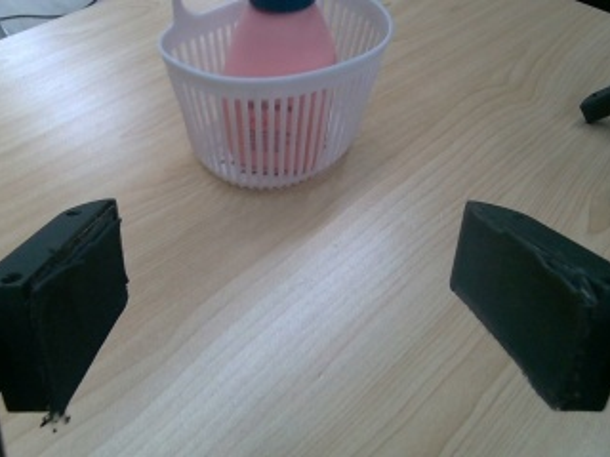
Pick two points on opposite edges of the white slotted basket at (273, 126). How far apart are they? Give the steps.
Real span: about 11.9 cm
Edges: (176, 94), (368, 94)
Span in the image = 368 - 176 = 192 px
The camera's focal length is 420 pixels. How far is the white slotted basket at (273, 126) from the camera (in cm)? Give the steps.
Depth = focal length * real span / span in the image = 420 * 11.9 / 192 = 26.0 cm
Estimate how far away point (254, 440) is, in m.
0.20
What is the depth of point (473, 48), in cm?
39.8
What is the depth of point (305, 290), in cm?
25.1
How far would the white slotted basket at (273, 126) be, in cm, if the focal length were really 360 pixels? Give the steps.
Depth = focal length * real span / span in the image = 360 * 11.9 / 192 = 22.3 cm
